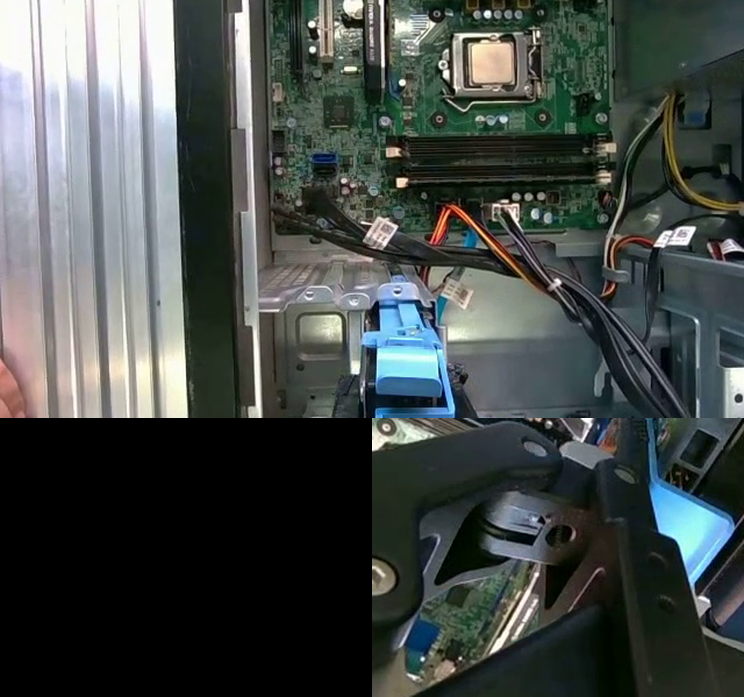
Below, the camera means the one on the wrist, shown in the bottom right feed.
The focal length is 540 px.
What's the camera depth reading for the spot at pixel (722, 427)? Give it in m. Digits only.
0.135

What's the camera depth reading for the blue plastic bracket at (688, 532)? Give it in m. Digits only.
0.127

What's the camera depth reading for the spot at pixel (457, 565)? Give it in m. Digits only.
0.104

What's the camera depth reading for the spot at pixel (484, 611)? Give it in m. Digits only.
0.427

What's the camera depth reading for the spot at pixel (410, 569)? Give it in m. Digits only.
0.074

